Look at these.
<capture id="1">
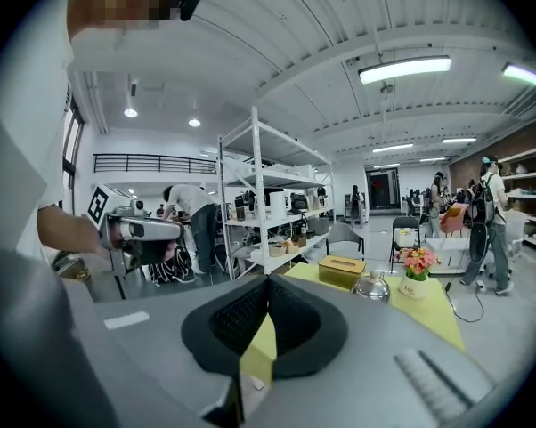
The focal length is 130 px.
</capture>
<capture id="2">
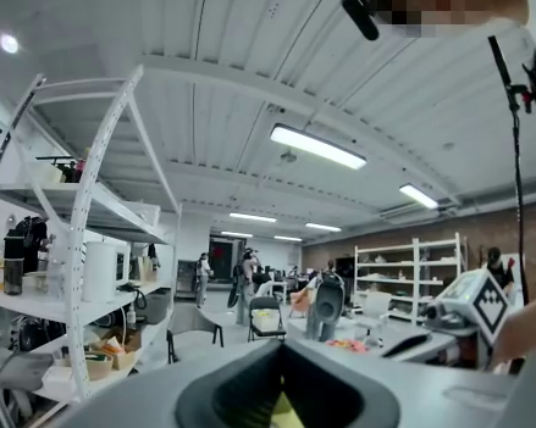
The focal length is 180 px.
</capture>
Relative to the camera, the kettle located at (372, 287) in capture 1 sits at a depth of 0.3 metres.
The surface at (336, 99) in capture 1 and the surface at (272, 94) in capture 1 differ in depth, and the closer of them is the surface at (272, 94) in capture 1.
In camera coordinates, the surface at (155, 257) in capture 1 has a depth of 0.2 metres.
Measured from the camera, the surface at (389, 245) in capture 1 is 2.4 metres away.
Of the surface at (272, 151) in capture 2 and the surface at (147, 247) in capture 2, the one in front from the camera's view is the surface at (147, 247) in capture 2.
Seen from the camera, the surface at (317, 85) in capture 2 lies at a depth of 1.6 metres.
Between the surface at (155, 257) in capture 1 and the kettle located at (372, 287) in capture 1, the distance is 0.5 metres.
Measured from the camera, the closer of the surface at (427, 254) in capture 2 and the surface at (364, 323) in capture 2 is the surface at (364, 323) in capture 2.
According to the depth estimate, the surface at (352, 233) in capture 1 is 1.8 metres from the camera.
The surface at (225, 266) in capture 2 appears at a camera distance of 5.6 metres.
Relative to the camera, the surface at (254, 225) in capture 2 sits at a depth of 5.3 metres.
